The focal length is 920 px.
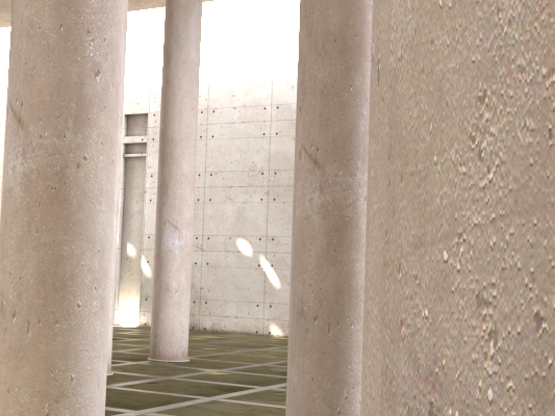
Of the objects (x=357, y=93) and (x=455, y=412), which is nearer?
(x=455, y=412)

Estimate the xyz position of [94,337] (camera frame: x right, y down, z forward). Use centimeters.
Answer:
(-126, 89, 625)

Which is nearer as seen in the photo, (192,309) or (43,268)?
(43,268)

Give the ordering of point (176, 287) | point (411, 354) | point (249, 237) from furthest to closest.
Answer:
point (249, 237) > point (176, 287) > point (411, 354)

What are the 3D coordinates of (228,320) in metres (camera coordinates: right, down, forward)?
(-1.58, 3.64, 29.70)

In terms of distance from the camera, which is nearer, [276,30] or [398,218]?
[398,218]

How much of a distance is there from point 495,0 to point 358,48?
21.0ft

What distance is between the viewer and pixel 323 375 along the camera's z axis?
7756mm

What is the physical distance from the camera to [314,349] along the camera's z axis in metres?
7.80

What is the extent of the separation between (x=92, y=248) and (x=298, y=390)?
2518 mm

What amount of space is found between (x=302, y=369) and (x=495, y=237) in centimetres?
638

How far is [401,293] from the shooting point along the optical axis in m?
1.75

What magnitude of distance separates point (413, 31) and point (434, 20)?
55 mm

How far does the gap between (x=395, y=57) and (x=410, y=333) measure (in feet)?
1.76

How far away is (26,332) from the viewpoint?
6.07 meters

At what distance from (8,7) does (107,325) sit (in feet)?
86.1

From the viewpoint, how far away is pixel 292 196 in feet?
95.6

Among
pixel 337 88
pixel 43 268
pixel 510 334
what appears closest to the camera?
pixel 510 334

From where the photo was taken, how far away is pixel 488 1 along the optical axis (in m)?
1.66

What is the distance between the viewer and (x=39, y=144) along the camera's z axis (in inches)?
243

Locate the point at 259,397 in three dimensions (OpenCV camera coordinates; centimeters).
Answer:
(-27, 282, 1368)

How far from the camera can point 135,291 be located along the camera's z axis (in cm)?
3153

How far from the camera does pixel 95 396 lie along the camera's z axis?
626cm
